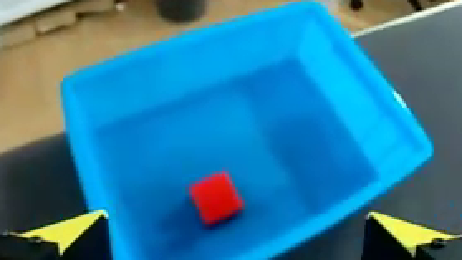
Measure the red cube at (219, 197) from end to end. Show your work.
Real size ≈ 2.9 cm
Edges: (198, 208), (235, 189)
Size in the image = √((235 - 198)² + (208 - 189)²) = 42 px
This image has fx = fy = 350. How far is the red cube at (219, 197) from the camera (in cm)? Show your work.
Depth = focal length · real size / size in the image = 350 · 2.9 / 42 = 24.2 cm
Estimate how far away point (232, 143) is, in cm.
29.4
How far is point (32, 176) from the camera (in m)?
0.259
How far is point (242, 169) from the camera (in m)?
0.281
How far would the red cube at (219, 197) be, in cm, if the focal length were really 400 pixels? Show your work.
Depth = focal length · real size / size in the image = 400 · 2.9 / 42 = 27.6 cm
